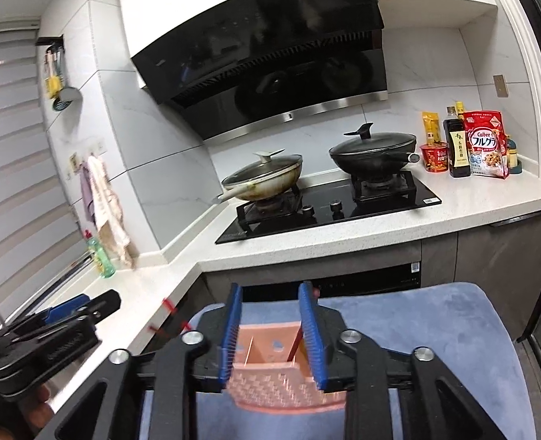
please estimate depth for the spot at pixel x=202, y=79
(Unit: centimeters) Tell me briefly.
About 78.7 cm from the camera.

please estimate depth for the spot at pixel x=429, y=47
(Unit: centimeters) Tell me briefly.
About 76.5 cm from the camera.

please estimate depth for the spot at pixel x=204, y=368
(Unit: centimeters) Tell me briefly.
About 6.6 cm from the camera.

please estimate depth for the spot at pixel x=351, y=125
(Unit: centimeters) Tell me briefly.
About 103.6 cm from the camera.

